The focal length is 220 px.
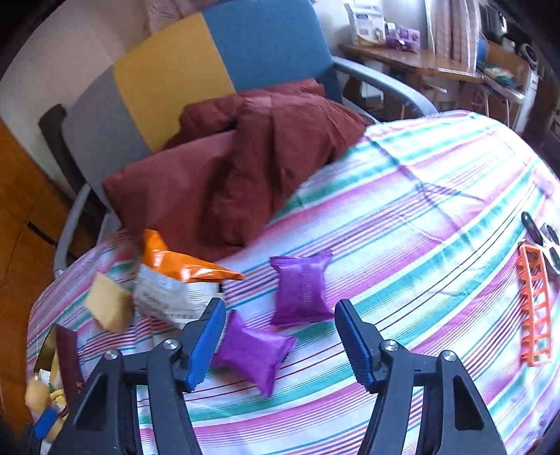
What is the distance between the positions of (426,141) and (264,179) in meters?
0.266

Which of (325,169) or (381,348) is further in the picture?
(325,169)

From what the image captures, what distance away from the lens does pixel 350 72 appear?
0.503 meters

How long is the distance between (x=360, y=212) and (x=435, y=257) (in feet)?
0.312

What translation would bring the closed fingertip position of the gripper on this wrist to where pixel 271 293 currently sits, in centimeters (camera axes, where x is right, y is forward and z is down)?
(-0.8, 7.0, 0.9)

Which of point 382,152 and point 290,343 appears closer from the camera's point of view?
point 290,343

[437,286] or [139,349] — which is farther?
[139,349]

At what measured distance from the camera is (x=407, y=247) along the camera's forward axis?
18.8cm

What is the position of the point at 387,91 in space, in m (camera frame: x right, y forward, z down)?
(0.283, 0.401, -0.399)

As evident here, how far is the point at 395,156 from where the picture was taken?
0.246 metres

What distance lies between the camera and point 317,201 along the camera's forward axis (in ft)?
0.784

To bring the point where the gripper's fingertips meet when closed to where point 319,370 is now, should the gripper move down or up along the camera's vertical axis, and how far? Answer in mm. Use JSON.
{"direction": "down", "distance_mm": 67}

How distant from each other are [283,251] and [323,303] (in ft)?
0.240

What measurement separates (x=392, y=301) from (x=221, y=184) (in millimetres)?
208

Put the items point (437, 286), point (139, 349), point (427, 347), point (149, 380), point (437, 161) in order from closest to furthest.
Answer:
point (149, 380)
point (427, 347)
point (437, 286)
point (139, 349)
point (437, 161)

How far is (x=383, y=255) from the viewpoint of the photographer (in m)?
0.191

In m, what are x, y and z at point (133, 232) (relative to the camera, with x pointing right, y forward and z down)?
(-0.178, 0.220, -0.015)

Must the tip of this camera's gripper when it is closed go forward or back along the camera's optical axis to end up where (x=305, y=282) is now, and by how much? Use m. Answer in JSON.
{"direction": "forward", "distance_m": 0.041}

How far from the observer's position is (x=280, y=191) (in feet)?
0.721

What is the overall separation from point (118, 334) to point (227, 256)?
0.193 metres

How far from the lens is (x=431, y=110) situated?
32.9 centimetres

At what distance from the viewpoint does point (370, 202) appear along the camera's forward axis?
0.222 meters

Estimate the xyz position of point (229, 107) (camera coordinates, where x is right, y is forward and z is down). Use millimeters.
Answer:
(-120, 437, -334)

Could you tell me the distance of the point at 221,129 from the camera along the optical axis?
0.432m

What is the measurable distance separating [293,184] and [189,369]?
0.201 metres

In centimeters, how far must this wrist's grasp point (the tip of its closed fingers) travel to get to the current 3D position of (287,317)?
4.8

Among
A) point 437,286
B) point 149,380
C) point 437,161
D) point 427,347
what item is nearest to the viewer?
point 149,380
